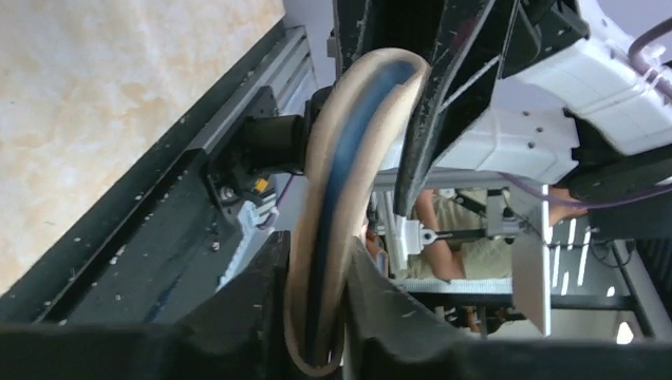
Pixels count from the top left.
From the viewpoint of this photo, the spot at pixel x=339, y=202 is nine centimetres away.
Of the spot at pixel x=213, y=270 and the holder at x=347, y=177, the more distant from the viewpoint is the spot at pixel x=213, y=270.
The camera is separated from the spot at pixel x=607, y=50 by thirty-two centimetres.
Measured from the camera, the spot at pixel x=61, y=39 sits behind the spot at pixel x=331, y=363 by seventeen centimetres.
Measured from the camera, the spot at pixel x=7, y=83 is twenty-three centimetres away.
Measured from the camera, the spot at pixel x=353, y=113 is nine centimetres away.
